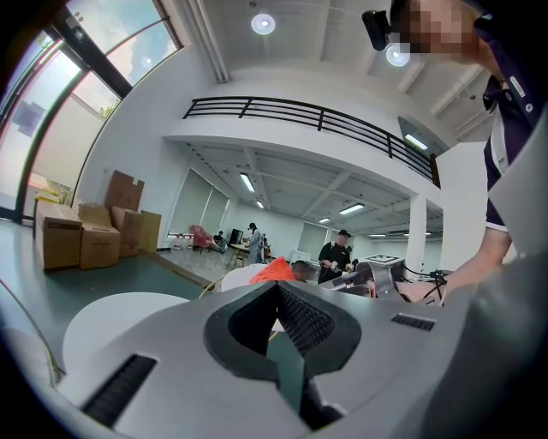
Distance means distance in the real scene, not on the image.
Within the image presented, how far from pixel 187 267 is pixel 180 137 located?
273.5 cm

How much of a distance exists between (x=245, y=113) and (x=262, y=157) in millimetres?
948

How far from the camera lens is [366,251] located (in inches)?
229.99

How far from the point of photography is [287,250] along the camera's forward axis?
5.605 m

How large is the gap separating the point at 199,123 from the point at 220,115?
501 mm

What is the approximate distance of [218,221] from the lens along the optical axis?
5722mm

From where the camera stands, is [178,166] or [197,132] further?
[178,166]

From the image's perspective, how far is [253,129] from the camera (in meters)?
1.797

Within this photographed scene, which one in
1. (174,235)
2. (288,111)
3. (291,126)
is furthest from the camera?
(174,235)

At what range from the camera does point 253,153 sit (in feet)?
7.945

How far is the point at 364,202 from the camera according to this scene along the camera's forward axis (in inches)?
118.24

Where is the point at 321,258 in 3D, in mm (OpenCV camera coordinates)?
(765, 665, 2037)

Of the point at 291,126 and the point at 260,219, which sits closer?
the point at 291,126

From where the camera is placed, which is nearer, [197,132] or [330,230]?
[197,132]

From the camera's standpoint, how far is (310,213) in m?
5.515

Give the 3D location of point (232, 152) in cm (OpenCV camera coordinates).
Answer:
(-97.8, -151.1, 267.4)

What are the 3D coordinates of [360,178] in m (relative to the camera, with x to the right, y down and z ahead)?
(1.765, -0.825, 2.335)

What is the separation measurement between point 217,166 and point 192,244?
8.574 feet

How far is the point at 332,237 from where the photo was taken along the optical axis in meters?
5.648

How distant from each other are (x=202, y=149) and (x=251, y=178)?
1605 millimetres

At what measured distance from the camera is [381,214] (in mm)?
3615

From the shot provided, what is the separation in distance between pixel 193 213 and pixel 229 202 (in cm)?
212.4

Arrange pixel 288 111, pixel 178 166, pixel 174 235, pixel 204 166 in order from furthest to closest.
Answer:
pixel 204 166 → pixel 174 235 → pixel 178 166 → pixel 288 111
